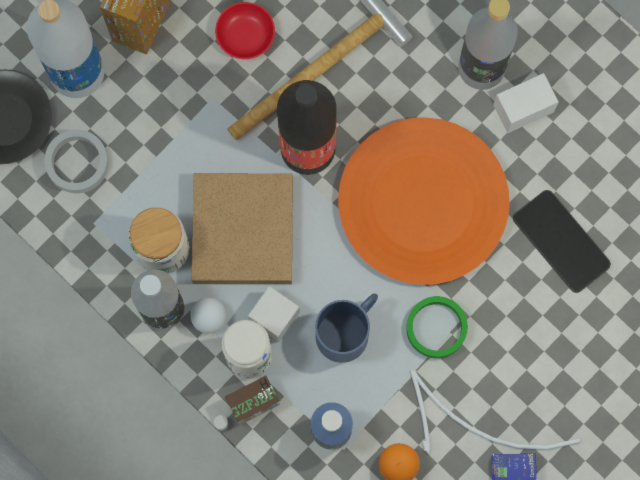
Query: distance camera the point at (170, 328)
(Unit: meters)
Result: 2.88
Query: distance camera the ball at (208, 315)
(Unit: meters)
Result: 2.82
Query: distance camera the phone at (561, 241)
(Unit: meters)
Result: 2.89
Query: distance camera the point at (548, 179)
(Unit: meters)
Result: 2.92
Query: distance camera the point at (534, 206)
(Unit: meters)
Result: 2.90
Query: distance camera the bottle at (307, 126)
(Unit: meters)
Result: 2.68
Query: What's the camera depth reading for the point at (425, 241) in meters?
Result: 2.90
